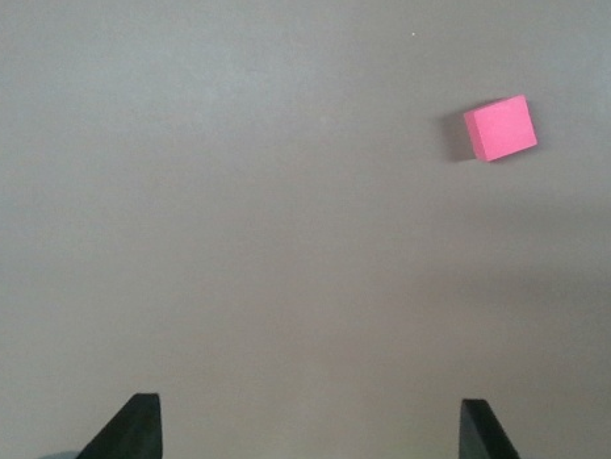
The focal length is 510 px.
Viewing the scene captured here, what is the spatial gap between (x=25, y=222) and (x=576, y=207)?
73.4 cm

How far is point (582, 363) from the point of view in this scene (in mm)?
662

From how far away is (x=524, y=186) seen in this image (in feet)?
2.059

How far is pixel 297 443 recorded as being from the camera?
738mm

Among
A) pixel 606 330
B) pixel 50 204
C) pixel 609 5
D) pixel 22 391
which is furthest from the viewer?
pixel 22 391

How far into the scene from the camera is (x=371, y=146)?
64.3 cm

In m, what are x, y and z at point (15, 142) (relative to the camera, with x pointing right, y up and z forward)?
(-0.383, 0.115, 0.702)

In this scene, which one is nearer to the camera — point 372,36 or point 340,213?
point 372,36

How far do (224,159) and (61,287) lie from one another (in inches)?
11.76

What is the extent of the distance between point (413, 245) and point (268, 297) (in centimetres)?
20.8

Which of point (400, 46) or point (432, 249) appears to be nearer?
point (400, 46)

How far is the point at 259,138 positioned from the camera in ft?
2.163

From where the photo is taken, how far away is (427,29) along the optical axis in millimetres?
607

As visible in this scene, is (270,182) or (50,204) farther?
(50,204)

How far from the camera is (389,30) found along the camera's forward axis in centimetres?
61.3

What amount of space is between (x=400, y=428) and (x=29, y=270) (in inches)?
22.29

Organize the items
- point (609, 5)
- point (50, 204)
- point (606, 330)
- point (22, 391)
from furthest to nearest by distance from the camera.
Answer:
point (22, 391), point (50, 204), point (606, 330), point (609, 5)

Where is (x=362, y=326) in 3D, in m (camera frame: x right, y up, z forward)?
(0.078, -0.133, 0.691)

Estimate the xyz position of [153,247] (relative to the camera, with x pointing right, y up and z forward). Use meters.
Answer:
(-0.205, -0.025, 0.706)

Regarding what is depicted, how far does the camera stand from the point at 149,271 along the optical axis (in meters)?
0.714

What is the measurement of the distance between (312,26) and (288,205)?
8.80 inches

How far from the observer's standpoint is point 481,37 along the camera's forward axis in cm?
60.1

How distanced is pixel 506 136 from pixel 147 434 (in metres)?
0.526
